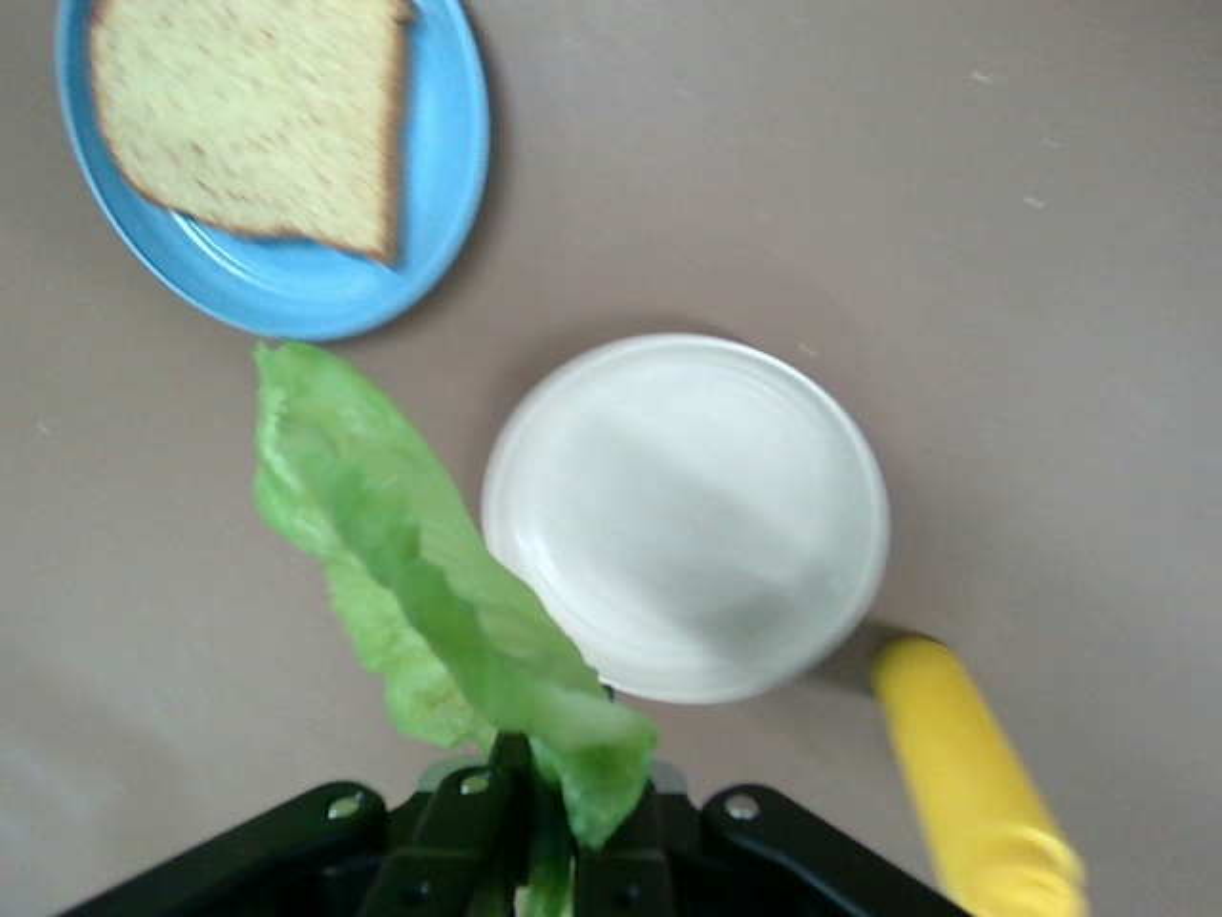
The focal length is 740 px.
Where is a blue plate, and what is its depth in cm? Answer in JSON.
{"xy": [445, 170], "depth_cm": 33.4}
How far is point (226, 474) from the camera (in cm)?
42.5
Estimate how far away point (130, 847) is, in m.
0.540
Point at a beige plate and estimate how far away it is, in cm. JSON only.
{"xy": [688, 514], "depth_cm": 38.9}
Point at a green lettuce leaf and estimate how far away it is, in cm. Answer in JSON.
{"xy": [380, 554], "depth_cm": 13.3}
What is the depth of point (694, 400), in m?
0.366
